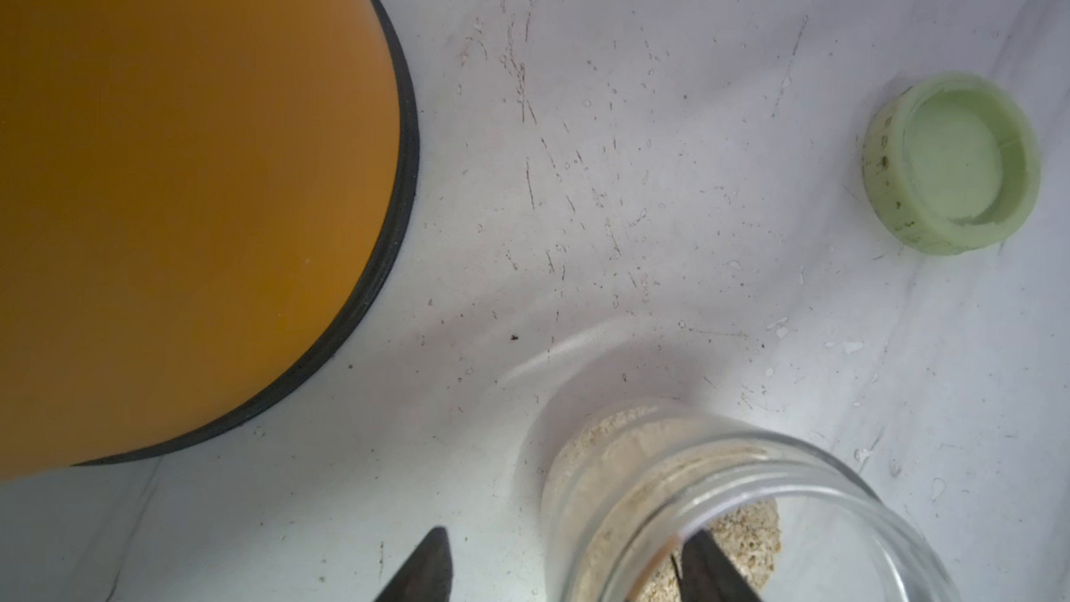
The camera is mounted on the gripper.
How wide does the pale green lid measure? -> 3.3 inches
